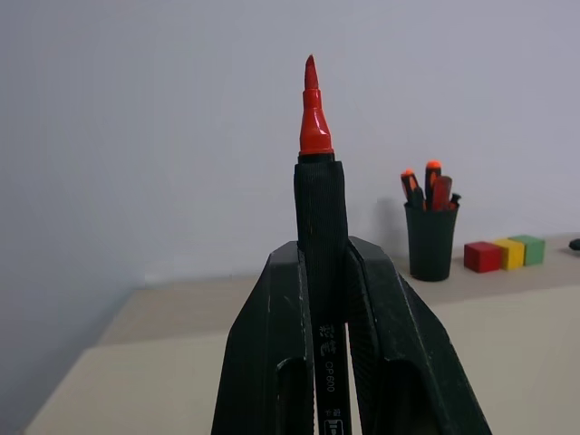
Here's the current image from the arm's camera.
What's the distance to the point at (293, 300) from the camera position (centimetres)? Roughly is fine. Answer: 7 centimetres
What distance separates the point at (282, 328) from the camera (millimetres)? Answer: 63 millimetres
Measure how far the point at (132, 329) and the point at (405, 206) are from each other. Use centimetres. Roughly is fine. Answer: 44 centimetres
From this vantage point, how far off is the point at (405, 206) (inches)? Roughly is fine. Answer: 22 inches
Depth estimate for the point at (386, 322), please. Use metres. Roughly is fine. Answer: 0.06 metres
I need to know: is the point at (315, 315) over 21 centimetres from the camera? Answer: no
